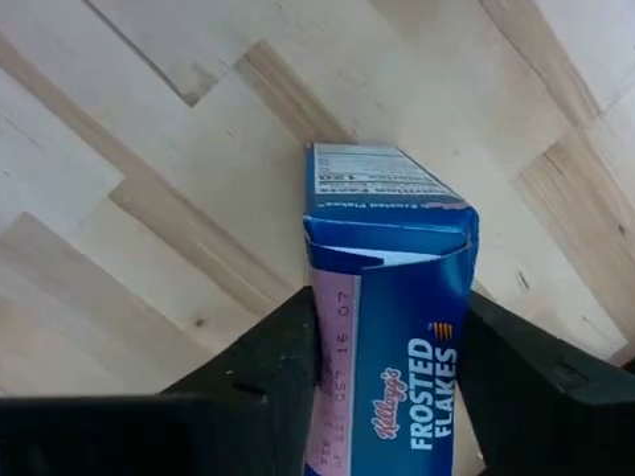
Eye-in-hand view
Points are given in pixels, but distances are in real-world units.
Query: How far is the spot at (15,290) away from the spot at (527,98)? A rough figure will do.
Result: 26 cm
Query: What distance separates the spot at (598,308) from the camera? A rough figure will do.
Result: 23 cm
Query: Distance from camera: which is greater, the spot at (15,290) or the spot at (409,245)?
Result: the spot at (15,290)
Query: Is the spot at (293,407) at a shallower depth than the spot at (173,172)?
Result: yep
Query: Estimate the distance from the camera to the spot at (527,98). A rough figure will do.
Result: 19 cm
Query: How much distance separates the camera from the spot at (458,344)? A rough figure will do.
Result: 9 cm
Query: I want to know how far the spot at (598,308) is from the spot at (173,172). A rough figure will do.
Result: 23 cm
